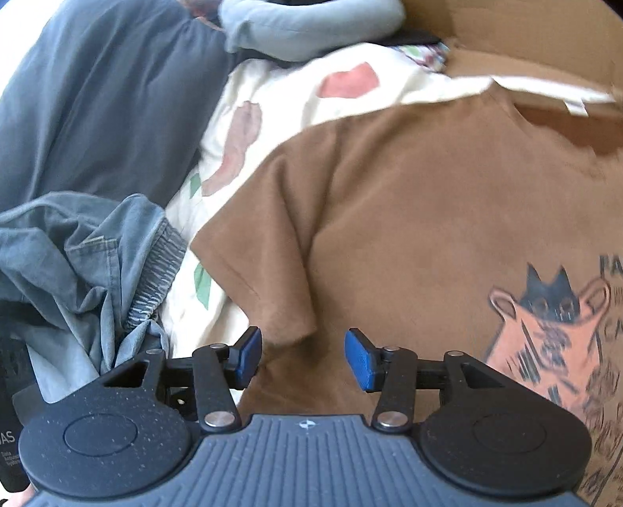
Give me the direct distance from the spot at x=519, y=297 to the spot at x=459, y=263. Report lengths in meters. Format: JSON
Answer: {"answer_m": 0.049}
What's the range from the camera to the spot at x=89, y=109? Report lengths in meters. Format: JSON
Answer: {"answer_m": 0.311}
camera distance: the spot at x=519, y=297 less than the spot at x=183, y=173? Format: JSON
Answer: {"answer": true}
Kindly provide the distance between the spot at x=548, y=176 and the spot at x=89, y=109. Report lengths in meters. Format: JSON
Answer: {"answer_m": 0.570}
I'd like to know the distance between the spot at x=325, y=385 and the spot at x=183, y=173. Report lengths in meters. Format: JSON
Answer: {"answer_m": 0.408}
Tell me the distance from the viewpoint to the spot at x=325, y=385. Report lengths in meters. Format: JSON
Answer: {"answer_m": 0.181}
